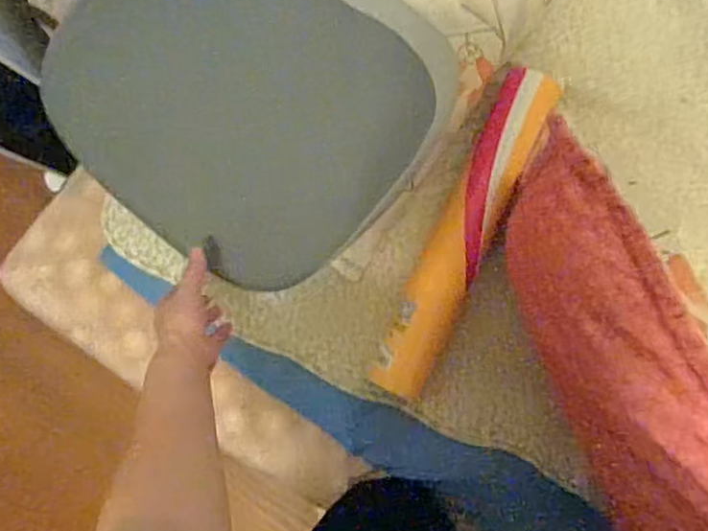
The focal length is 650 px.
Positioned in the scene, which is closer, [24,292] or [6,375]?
[24,292]

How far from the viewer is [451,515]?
0.713 metres

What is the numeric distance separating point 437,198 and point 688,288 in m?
0.301

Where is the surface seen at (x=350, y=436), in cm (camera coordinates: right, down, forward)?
(-0.6, 20.7, 78.7)

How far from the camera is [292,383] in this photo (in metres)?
0.791

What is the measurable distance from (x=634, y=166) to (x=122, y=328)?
67.0 centimetres

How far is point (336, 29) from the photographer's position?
687 millimetres

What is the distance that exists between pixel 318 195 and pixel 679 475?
0.434 metres

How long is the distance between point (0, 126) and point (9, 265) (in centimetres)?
18.4

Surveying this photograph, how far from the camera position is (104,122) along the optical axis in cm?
65.5

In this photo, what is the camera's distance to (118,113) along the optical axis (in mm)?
654

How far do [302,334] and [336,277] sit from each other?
0.266ft

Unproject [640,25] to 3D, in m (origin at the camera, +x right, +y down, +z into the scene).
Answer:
(0.343, -0.290, 0.800)

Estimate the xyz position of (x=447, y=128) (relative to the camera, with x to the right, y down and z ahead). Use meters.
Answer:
(0.102, -0.151, 0.723)

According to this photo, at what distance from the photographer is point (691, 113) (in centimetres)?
79.8

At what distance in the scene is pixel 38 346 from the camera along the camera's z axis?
97.3 cm

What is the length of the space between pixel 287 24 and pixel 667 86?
46.4 cm

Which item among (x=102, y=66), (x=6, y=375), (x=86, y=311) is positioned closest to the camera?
(x=102, y=66)

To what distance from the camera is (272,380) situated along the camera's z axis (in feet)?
2.594

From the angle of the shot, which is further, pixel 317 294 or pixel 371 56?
pixel 317 294

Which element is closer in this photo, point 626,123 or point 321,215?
point 321,215

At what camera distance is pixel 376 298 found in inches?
30.98

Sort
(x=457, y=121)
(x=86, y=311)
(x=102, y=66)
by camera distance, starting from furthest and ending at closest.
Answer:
(x=86, y=311) > (x=457, y=121) > (x=102, y=66)
